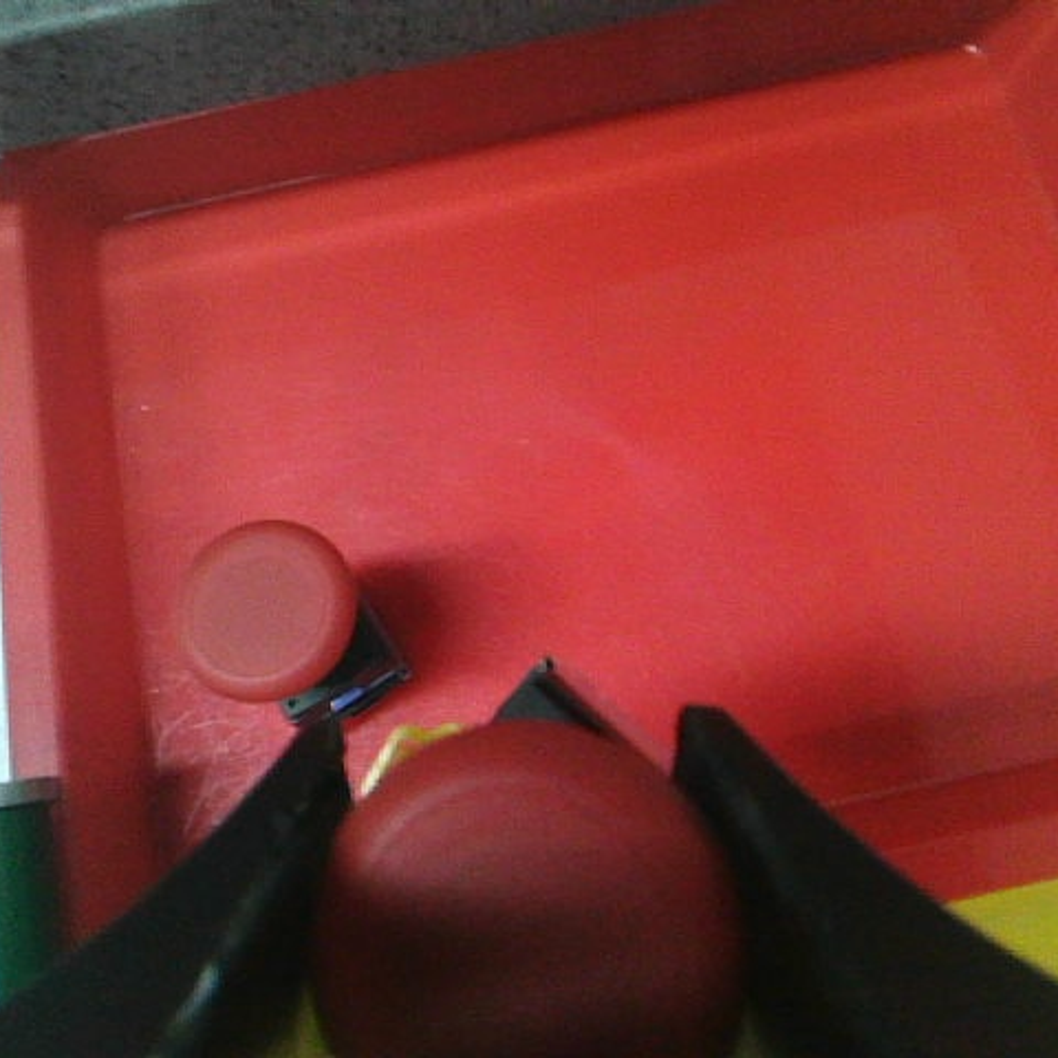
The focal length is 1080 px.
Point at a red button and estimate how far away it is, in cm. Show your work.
Position in the image: (270, 616)
Opposite edges: (268, 521), (268, 699)
Span in the image = 699 - 521 = 178 px
Physical span ≈ 3.7 cm
Distance from the camera = focal length · physical span / span in the image = 1080 · 3.7 / 178 = 22.4 cm
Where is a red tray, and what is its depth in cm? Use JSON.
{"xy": [743, 353], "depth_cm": 30.7}
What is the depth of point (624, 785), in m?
0.092
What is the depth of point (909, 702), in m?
0.277
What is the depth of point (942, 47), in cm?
32.5
